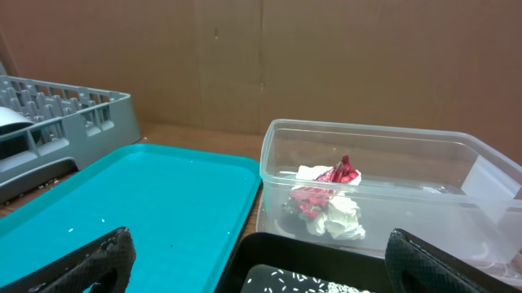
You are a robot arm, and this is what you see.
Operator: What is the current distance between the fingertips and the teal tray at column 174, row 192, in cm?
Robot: 35.4
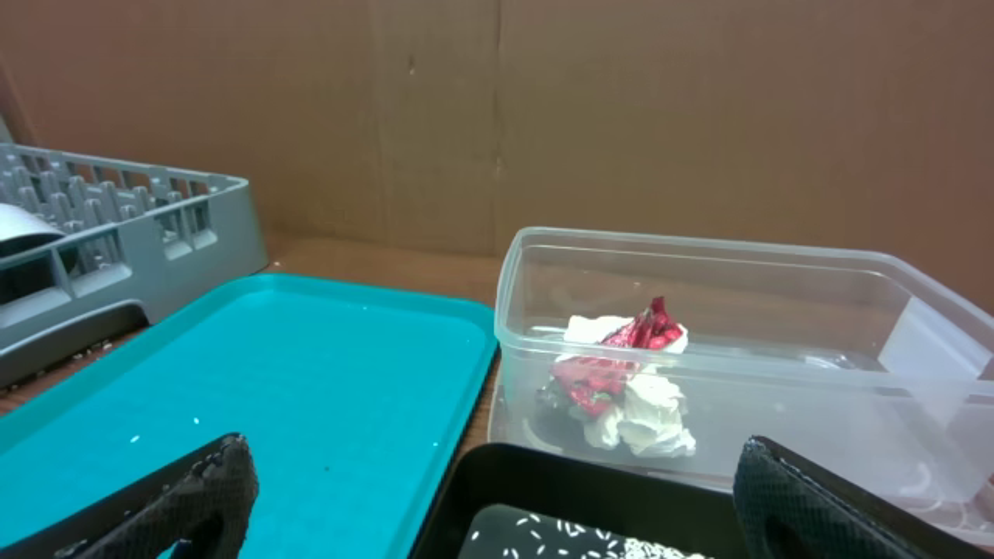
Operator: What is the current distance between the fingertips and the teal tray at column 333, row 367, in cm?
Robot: 35.4
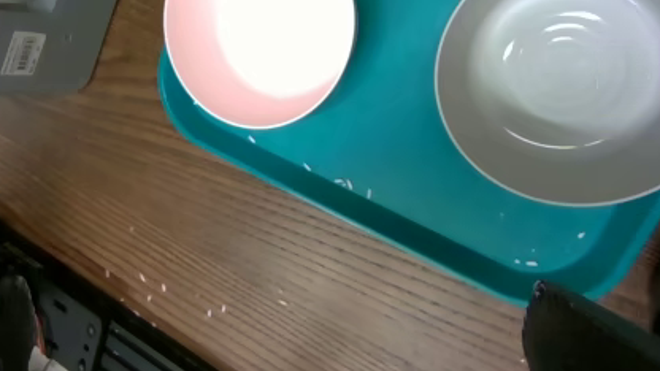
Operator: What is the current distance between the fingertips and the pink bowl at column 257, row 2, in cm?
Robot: 24.2
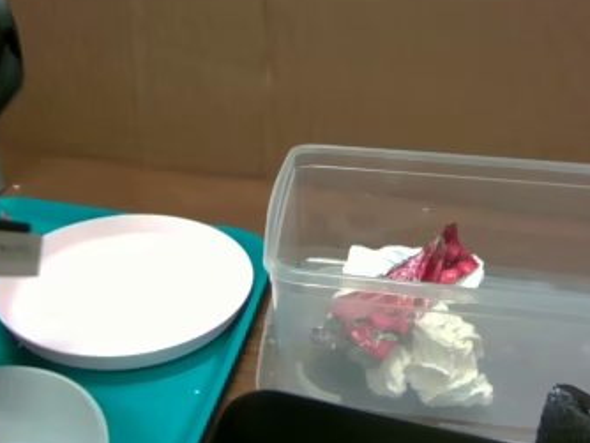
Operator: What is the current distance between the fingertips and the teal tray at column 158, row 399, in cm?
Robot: 26.5
